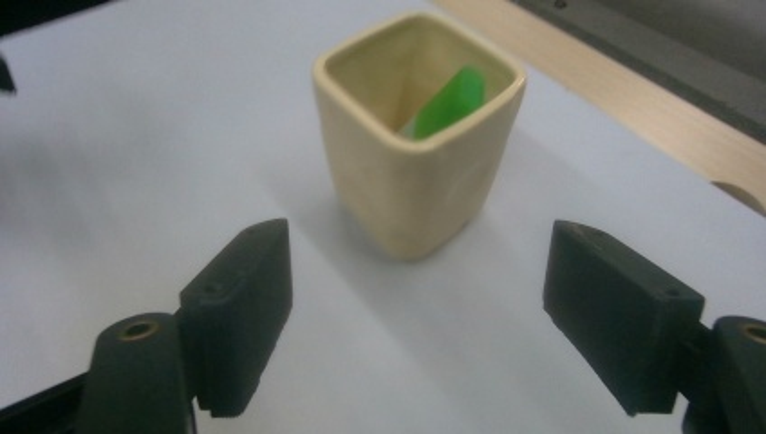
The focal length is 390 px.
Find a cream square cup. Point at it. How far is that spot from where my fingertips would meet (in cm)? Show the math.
Where the fingertips would meet: pixel (413, 239), depth: about 11.2 cm
Cream square cup: pixel (412, 185), depth: about 18.4 cm
Forward = object depth - fingertip depth = 18.4 - 11.2 = 7.2 cm
Right of the fingertips: about 0.5 cm
Down from the fingertips: about -2.1 cm
Distance = sqrt(forward^2 + right^2 + down^2) = sqrt(7.2^2 + 0.5^2 + (-2.1)^2) = 7.5 cm
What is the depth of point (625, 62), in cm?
144.5
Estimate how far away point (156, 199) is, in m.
0.286
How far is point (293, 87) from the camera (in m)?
0.349
